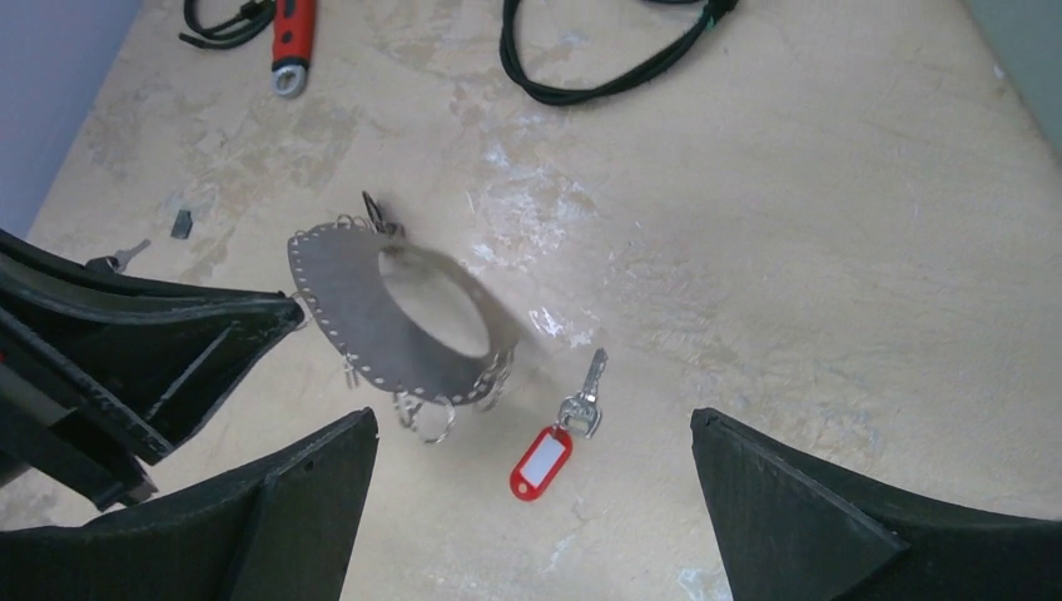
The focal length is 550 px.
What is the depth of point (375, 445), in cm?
14.5
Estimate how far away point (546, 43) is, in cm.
40.4
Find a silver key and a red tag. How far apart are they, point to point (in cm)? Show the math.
Silver key: pixel (580, 413), depth ~ 32.4 cm
Red tag: pixel (547, 456), depth ~ 32.3 cm
Difference across the image ~ 3.2 cm
Depth difference = 32.4 - 32.3 = 0.1 cm
Distance = sqrt(difference across the image**2 + depth difference**2) = sqrt(3.2**2 + 0.1**2) = 3.2 cm
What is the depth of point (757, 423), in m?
0.291
